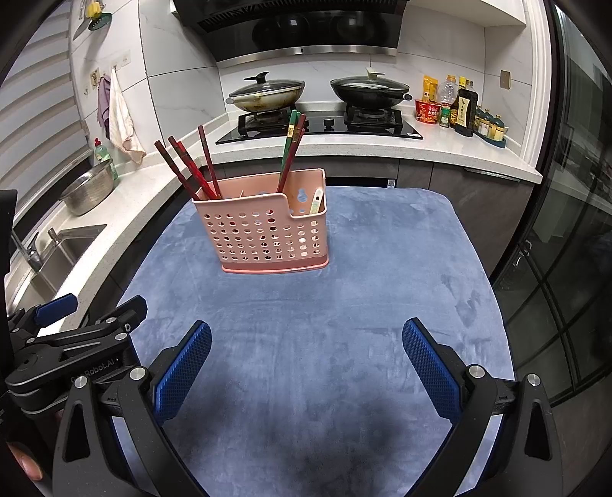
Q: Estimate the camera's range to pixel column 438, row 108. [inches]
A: about 32 in
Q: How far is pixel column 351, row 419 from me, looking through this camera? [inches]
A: about 9 in
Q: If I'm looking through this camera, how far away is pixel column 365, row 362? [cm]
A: about 27 cm
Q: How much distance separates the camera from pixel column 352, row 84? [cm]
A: about 70 cm
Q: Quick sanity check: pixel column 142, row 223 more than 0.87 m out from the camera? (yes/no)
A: no
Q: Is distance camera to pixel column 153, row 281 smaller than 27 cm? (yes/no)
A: no
